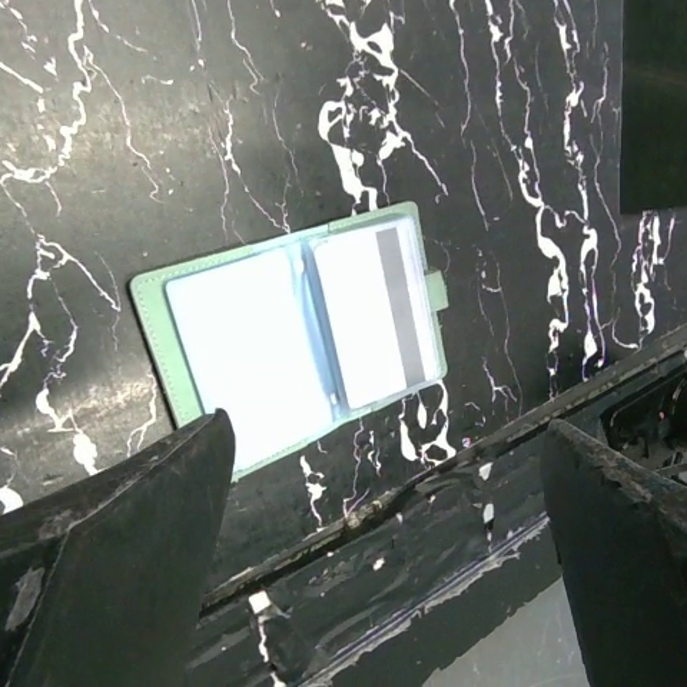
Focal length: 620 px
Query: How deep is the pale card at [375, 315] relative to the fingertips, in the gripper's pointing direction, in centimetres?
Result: ~13.8 cm.
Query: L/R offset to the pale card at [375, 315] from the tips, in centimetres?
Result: Left by 0.6 cm.
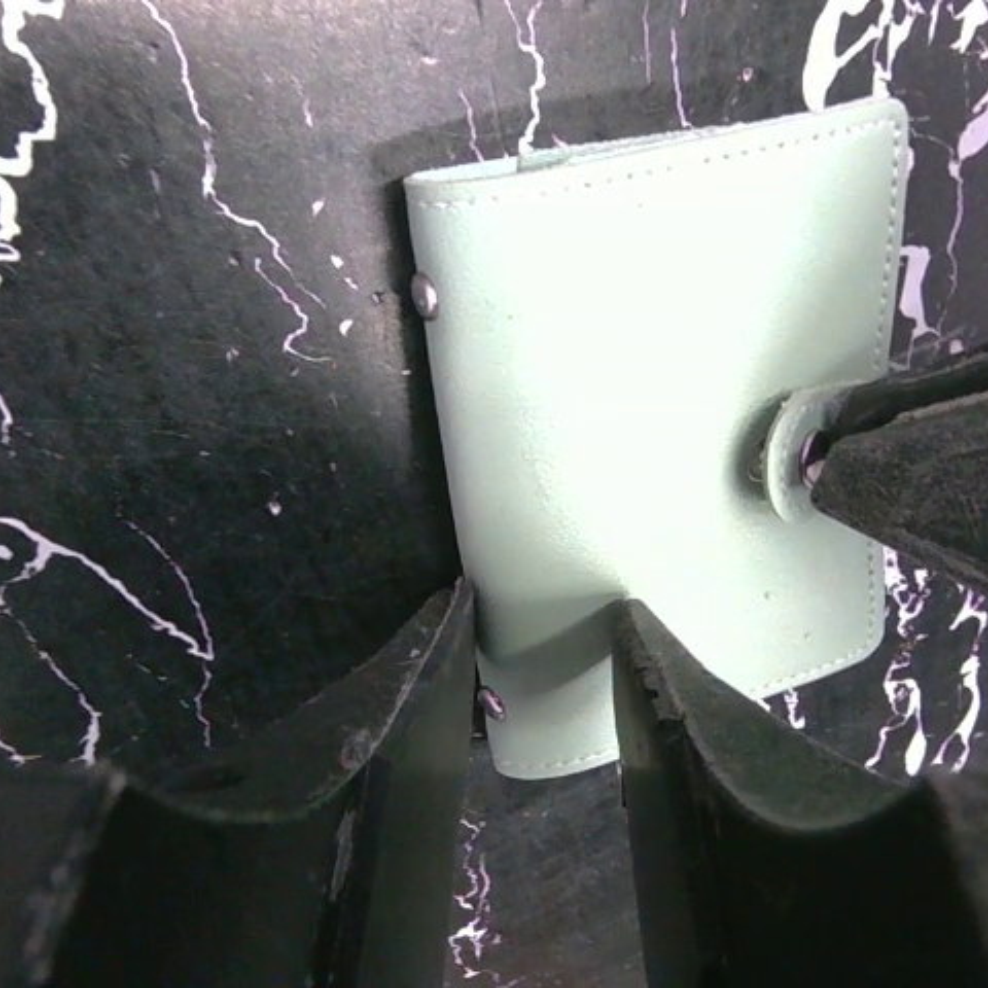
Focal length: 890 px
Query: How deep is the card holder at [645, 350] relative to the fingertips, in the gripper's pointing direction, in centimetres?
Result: ~2.0 cm.
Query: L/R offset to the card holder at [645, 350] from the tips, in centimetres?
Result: Right by 1.6 cm.
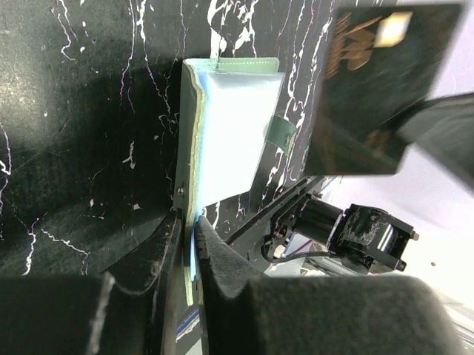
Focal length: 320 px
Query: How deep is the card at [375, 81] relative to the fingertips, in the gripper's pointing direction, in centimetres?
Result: ~4.7 cm.
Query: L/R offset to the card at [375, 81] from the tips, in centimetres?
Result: Right by 8.7 cm.
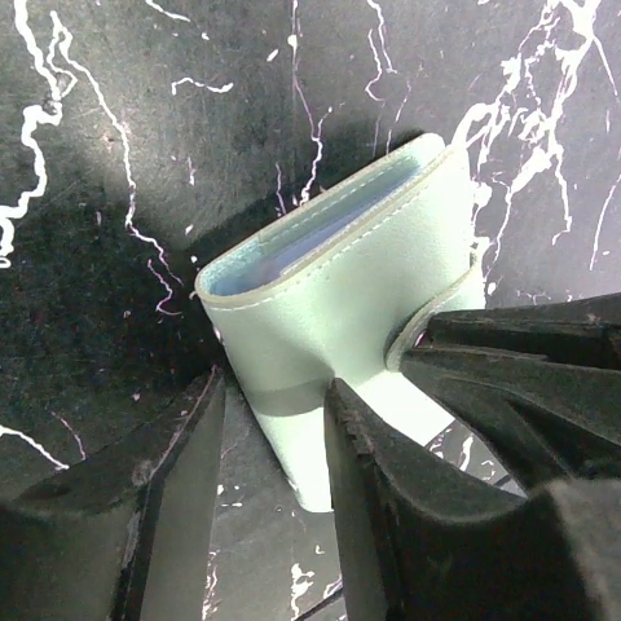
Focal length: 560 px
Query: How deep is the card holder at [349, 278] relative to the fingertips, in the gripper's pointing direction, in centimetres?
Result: ~0.8 cm.
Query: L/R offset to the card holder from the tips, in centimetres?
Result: Right by 1.9 cm.
